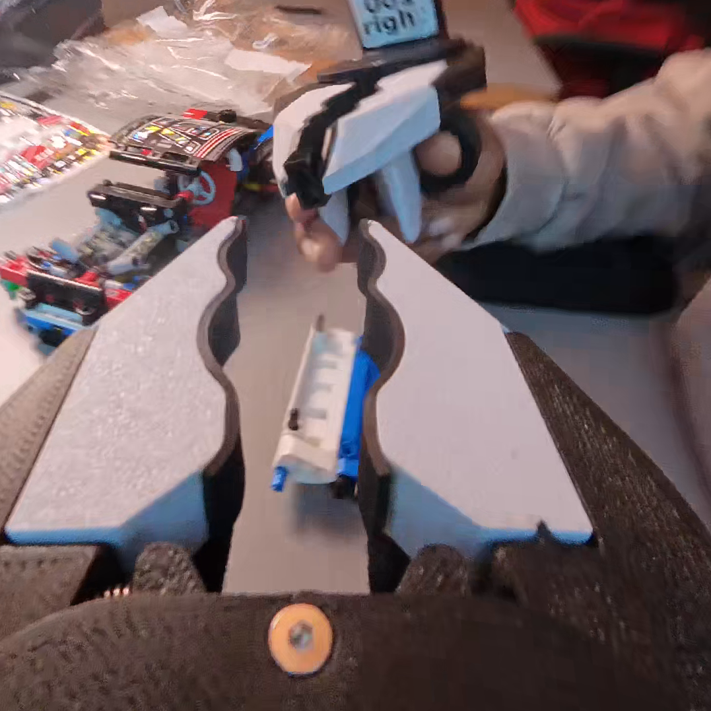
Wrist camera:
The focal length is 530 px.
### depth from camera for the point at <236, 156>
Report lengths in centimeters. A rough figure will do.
32

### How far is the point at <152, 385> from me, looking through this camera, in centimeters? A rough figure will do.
8

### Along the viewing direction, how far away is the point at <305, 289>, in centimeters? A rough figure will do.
32

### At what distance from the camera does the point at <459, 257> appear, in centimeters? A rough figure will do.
34

